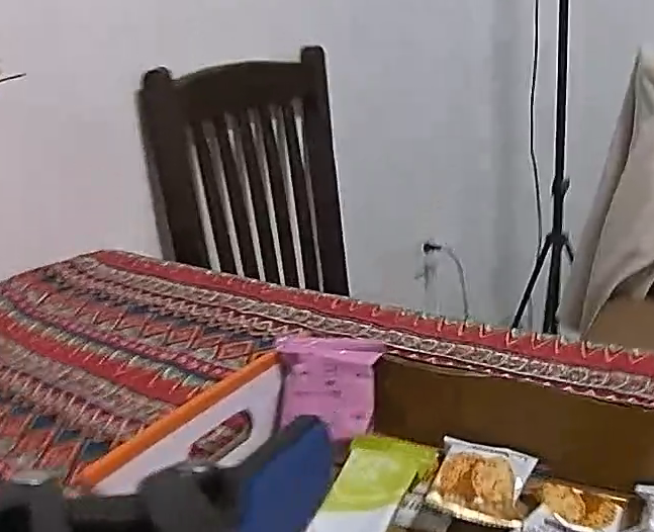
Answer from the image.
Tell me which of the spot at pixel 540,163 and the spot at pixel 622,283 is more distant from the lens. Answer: the spot at pixel 540,163
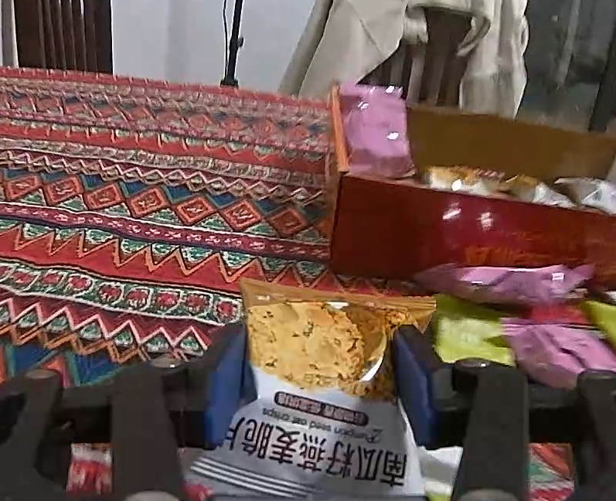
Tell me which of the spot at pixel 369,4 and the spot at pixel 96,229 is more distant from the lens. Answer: the spot at pixel 369,4
